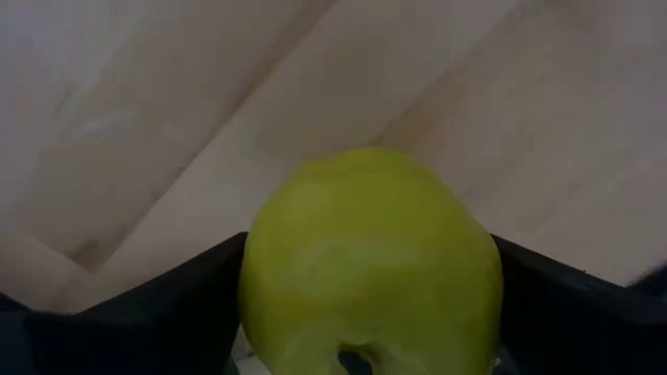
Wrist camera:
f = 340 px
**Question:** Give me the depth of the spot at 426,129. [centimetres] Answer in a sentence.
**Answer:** Along the camera's viewing axis, the spot at 426,129 is 14.0 cm out.

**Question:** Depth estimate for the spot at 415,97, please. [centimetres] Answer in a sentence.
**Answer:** The spot at 415,97 is at a depth of 13.5 cm.

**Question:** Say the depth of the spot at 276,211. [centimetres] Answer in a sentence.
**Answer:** From the viewpoint of this photo, the spot at 276,211 is 8.1 cm away.

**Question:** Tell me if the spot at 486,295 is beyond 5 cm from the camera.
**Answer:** yep

